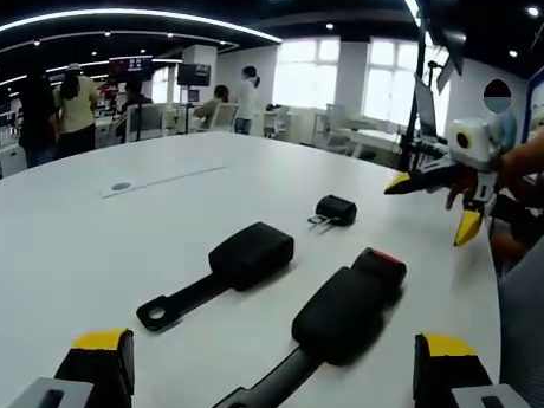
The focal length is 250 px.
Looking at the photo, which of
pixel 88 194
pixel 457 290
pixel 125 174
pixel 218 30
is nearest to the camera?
pixel 457 290

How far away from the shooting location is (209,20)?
3823 millimetres

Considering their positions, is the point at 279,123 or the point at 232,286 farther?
the point at 279,123

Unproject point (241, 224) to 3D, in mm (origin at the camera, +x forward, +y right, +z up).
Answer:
(338, -41, -27)

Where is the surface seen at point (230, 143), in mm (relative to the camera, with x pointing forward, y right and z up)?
(859, -148, 214)

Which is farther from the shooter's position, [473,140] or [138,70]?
[138,70]

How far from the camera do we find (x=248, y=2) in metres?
3.429

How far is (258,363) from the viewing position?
0.153m

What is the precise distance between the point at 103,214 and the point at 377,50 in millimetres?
4668

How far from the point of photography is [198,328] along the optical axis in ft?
0.580

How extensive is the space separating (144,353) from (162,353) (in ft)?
0.047

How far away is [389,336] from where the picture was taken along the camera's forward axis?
0.578 ft

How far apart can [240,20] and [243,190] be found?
201.46 inches

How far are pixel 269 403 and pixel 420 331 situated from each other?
5.88 inches

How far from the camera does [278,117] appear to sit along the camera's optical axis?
4.496 m

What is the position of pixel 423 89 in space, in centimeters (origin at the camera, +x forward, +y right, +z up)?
(73.0, 56.0, 43.0)

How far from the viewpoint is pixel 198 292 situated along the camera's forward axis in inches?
8.03

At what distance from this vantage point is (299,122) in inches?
183.03

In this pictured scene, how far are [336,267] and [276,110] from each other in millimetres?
4715

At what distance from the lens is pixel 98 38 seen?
362.9cm

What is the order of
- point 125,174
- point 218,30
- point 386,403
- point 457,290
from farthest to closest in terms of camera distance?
point 218,30, point 125,174, point 457,290, point 386,403

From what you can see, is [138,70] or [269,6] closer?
[138,70]

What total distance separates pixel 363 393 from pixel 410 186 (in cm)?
27.3
